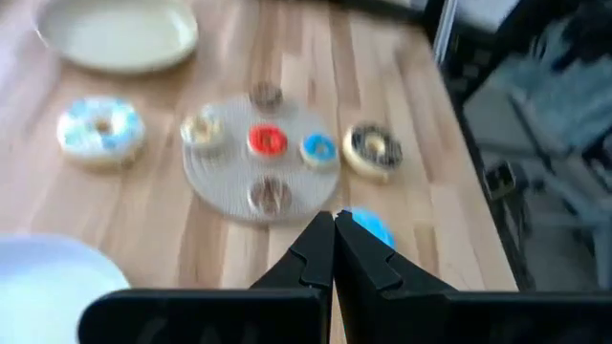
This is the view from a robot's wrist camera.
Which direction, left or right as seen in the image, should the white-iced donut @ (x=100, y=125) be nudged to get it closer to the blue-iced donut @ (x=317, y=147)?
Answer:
right
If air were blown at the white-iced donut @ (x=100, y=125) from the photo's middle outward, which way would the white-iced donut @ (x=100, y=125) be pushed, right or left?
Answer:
left
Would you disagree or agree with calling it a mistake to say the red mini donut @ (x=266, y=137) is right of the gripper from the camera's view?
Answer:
agree
